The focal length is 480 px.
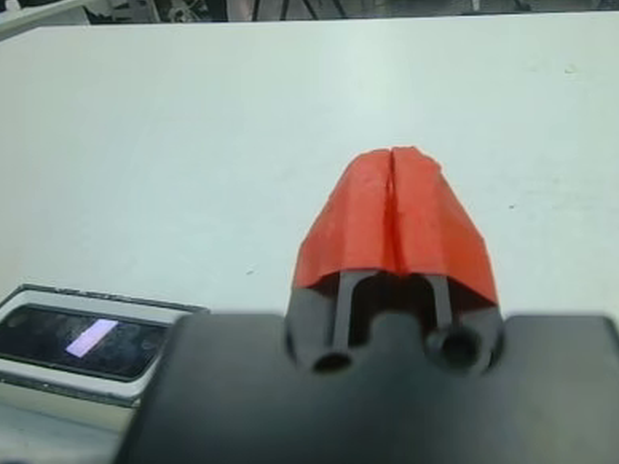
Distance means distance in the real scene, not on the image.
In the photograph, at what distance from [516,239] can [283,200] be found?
5.79 inches

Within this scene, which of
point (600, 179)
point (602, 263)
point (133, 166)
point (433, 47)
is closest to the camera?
point (602, 263)

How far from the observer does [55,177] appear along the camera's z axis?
0.397 metres

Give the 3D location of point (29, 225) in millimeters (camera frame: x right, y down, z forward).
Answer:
(-180, -5, 344)

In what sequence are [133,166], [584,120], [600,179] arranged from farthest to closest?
[133,166] > [584,120] > [600,179]

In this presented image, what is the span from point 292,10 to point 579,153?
2.846 meters

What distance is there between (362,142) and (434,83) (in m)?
0.126

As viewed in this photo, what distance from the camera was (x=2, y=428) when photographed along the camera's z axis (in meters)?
0.215

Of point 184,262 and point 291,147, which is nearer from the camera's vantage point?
point 184,262

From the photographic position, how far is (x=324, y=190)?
31.2cm

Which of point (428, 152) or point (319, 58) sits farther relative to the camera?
point (319, 58)

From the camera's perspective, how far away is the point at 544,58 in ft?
1.410

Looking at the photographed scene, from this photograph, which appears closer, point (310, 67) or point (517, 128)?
point (517, 128)

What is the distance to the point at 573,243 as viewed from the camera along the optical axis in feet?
0.739

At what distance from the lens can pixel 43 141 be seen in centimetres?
46.4

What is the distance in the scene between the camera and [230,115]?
440 mm

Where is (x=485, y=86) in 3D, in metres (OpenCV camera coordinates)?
(0.155, -0.129, 0.398)

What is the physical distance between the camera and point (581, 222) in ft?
0.775

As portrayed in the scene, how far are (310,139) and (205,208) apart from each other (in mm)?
103

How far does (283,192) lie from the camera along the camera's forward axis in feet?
1.048

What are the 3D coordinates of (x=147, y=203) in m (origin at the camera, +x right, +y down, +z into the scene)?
(-0.106, -0.020, 0.340)

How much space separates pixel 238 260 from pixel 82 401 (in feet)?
0.325

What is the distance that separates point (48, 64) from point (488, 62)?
0.586 metres
